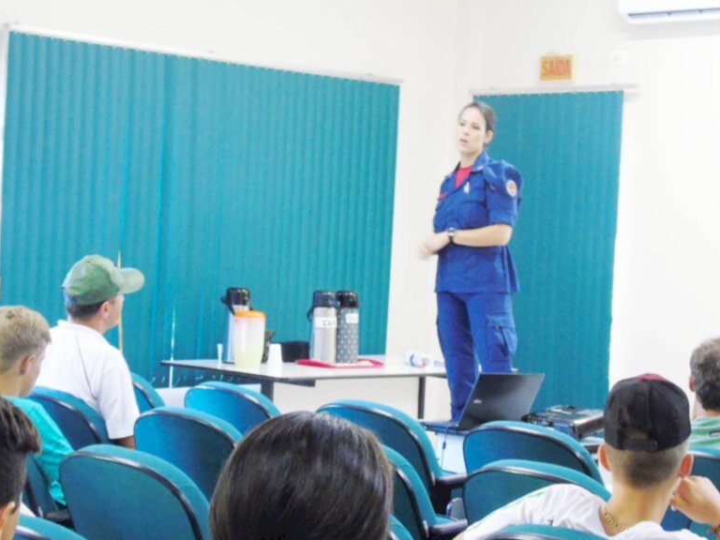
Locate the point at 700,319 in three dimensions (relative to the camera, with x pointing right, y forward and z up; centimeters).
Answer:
(198, 689, -29)

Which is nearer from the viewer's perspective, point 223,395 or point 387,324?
point 223,395

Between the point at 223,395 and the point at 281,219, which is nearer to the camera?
the point at 223,395

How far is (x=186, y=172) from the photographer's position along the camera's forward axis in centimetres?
653

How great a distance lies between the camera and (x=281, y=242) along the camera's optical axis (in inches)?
273

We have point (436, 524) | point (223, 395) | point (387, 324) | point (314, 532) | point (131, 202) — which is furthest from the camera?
point (387, 324)

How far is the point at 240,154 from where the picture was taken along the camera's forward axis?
6.74 meters

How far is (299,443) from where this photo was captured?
1.23m

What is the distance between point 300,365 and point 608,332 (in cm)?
198

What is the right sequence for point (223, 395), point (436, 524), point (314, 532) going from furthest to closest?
point (223, 395) → point (436, 524) → point (314, 532)

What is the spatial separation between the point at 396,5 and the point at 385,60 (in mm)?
360

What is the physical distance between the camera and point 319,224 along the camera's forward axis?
7093mm

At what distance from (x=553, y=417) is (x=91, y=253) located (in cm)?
259

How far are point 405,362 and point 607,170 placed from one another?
1735mm

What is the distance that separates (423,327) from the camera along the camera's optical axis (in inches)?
303

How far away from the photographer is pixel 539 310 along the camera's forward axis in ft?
24.3

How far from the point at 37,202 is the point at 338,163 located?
195 centimetres

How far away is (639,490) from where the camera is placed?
2244 millimetres

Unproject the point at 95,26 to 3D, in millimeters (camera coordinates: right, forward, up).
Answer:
(-1416, 6222, 1301)

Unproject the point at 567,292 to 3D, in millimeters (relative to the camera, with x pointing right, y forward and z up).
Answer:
(1282, 7286, -136)

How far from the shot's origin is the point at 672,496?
2.32 m

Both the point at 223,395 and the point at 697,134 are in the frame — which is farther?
the point at 697,134

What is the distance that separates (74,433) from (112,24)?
3.36 metres
